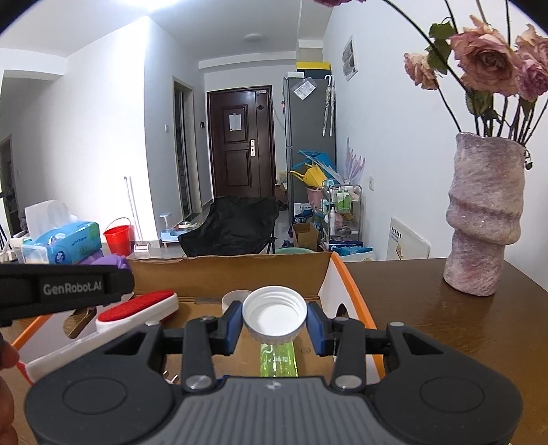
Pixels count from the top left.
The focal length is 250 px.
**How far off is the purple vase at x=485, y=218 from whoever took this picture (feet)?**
0.9 feet

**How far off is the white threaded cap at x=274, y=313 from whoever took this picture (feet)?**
0.5 feet

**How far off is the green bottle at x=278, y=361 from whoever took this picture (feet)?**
0.7 feet

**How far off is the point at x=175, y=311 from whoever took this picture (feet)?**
1.0 feet

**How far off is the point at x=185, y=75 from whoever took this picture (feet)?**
9.9 feet

